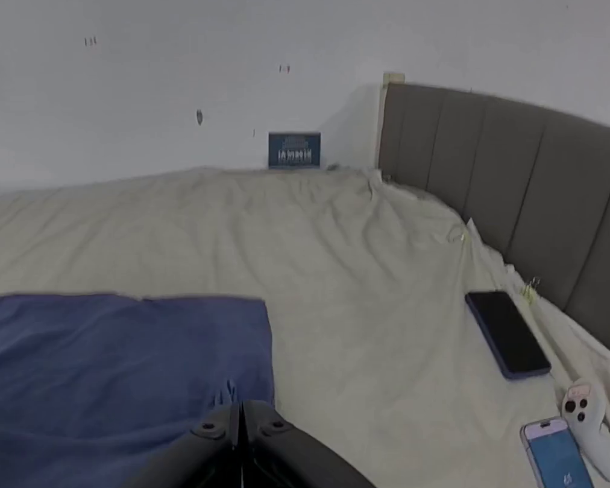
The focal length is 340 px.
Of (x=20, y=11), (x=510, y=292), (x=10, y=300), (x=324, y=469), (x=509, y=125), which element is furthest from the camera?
(x=20, y=11)

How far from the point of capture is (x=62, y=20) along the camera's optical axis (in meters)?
0.728

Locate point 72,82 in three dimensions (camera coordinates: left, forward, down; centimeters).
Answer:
(70.9, 82.9, -52.4)

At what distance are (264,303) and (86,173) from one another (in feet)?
2.974

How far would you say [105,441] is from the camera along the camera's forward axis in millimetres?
238

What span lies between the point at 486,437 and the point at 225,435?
33.2cm

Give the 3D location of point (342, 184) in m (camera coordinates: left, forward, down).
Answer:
(-0.103, 0.927, -0.162)

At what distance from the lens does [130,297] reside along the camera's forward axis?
0.421 meters

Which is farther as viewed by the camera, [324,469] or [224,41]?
[224,41]

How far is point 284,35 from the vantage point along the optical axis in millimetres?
953

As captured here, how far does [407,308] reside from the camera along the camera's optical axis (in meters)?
0.461

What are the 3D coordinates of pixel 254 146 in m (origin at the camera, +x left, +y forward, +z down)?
(0.161, 1.090, -0.320)

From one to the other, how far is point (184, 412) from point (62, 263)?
15.41 inches

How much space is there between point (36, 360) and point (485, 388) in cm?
52.6

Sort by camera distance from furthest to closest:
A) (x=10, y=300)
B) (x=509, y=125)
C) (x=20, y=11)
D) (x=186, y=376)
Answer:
(x=20, y=11) → (x=509, y=125) → (x=10, y=300) → (x=186, y=376)

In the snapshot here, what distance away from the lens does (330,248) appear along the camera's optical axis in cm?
59.4

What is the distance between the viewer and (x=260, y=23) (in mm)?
918

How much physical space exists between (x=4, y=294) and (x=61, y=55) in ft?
2.736

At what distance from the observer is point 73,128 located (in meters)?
0.892

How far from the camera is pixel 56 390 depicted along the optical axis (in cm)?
27.2

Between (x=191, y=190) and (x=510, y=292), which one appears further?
(x=191, y=190)

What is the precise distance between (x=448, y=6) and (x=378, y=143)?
24.64 inches

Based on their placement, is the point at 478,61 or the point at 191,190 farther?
the point at 478,61
